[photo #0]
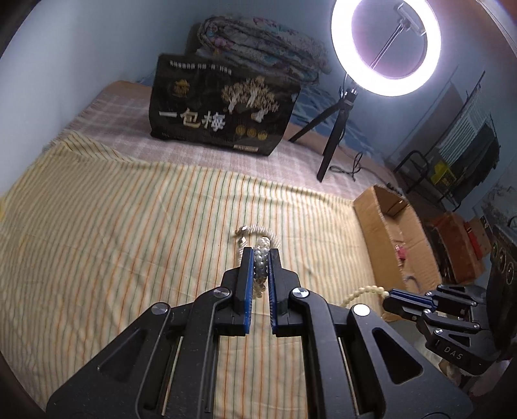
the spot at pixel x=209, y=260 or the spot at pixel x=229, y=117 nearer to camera The spot at pixel x=209, y=260 is in front.
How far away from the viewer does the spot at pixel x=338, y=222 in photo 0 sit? Depth: 13.1 in.
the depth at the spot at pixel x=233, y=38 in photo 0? That's 29.1 in.
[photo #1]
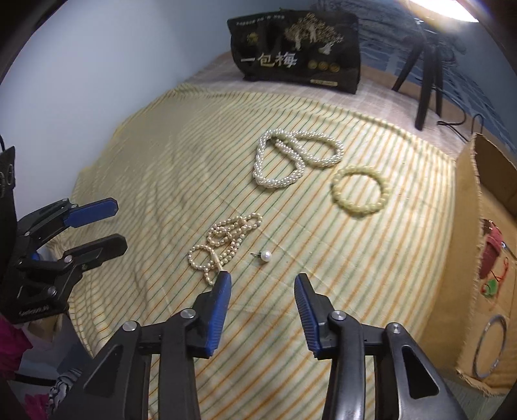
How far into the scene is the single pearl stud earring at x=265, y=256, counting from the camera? Around 6.3 in.
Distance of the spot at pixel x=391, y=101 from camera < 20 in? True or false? true
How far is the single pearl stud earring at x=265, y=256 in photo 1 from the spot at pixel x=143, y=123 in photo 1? Just about 14.9 in.
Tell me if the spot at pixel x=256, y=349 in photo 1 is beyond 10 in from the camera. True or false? false
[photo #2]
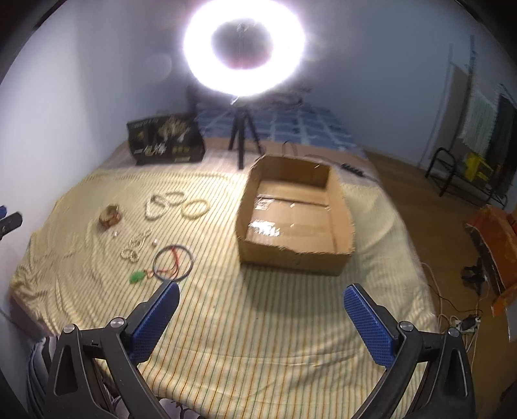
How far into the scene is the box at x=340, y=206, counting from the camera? 13.6 in, roughly.
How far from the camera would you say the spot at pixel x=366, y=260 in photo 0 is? It's roughly 12.0 in from the lens.
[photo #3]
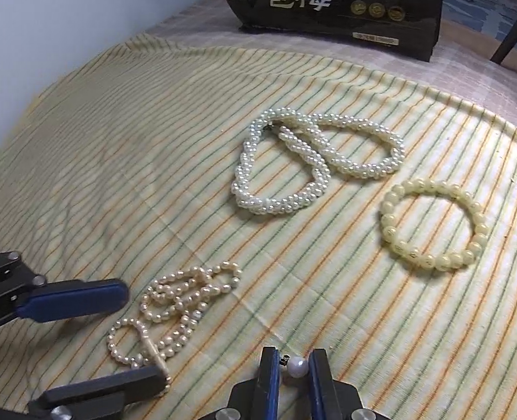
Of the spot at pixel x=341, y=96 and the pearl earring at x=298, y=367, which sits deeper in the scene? The spot at pixel x=341, y=96 is further away.
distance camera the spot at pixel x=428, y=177 Estimated at 6.4 in.
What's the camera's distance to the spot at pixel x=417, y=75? It's about 9.4 in away.
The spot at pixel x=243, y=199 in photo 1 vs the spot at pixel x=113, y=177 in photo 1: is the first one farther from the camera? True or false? false
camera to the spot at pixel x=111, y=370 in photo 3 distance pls Close to 5.0 in.
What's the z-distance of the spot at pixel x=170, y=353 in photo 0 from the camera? Depth: 2.1 in.
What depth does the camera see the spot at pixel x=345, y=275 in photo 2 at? 11.6 in.
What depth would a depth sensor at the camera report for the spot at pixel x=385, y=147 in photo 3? It's 7.1 in away.
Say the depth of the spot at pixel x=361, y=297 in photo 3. 5.0 in, roughly.
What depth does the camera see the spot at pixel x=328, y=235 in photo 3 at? Close to 5.8 in.
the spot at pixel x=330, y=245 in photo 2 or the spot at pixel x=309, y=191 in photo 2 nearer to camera The spot at pixel x=330, y=245 in photo 2.
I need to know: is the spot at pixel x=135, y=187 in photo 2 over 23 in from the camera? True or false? false
